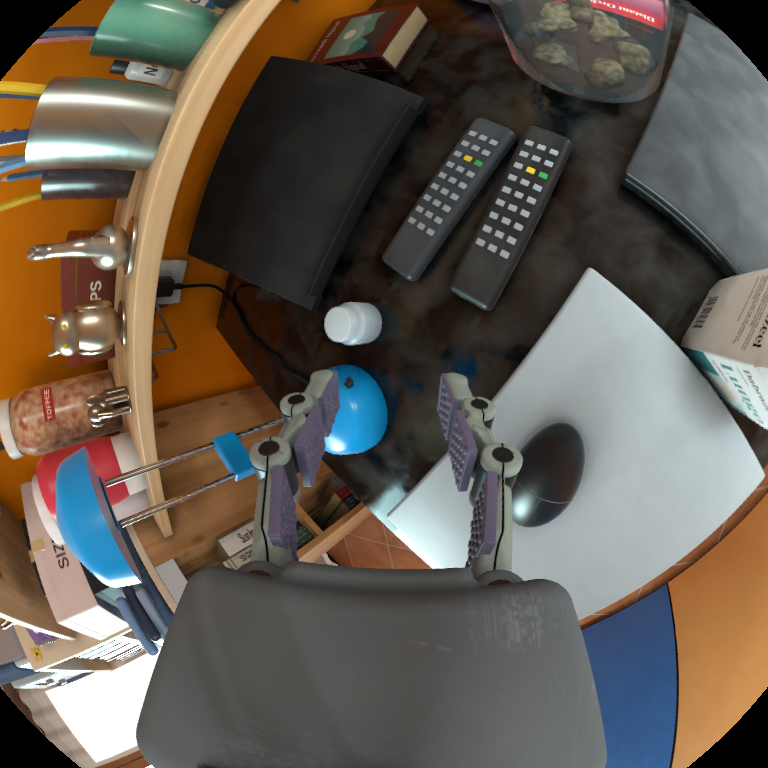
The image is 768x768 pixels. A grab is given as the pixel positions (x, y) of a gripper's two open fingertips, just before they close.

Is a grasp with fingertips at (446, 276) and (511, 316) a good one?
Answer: No

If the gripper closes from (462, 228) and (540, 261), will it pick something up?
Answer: Yes

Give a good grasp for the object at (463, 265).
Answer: [[482, 201], [545, 235]]

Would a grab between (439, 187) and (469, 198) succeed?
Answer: No

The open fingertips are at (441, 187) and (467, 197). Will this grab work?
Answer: No

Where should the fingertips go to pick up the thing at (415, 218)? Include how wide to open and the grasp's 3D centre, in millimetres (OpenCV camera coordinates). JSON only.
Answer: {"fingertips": [[424, 183], [477, 213]], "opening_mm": 68, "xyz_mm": [64, -182, 242]}

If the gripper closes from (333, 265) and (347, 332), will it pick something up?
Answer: No

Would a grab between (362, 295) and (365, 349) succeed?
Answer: Yes

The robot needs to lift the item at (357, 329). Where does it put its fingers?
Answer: [[356, 292], [359, 352]]

